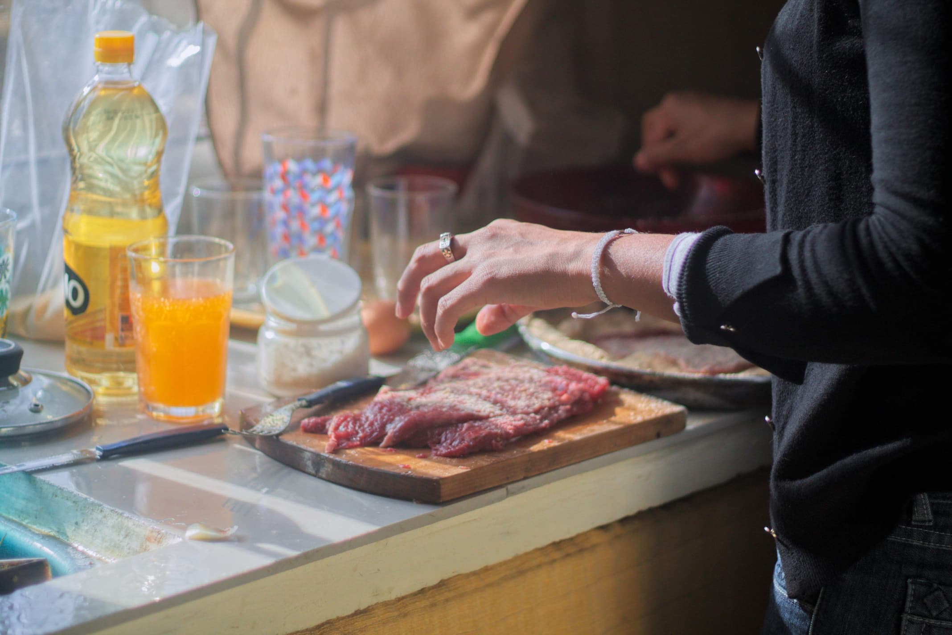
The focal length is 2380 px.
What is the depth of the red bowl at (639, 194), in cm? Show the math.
Endpoints: (511, 195), (763, 200)
True size: about 24.3 cm
Apparent size = sqrt((763 - 511)^2 + (200 - 195)^2) = 252 px
Depth = focal length * true size / apparent size = 2380 * 24.3 / 252 = 229.5 cm
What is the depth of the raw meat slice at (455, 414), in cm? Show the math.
Endpoints: (301, 427), (608, 383)
True size: about 23.9 cm
Apparent size = sqrt((608 - 301)^2 + (427 - 383)^2) = 310 px
Depth = focal length * true size / apparent size = 2380 * 23.9 / 310 = 183.5 cm
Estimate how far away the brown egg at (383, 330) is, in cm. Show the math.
Endpoints: (379, 299), (379, 355)
True size: about 4.9 cm
Apparent size = 355 - 299 = 56 px
Depth = focal length * true size / apparent size = 2380 * 4.9 / 56 = 208.2 cm
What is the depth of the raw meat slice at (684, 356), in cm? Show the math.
Endpoints: (597, 346), (742, 357)
True size: about 12.3 cm
Apparent size = sqrt((742 - 597)^2 + (357 - 346)^2) = 145 px
Depth = focal length * true size / apparent size = 2380 * 12.3 / 145 = 201.9 cm
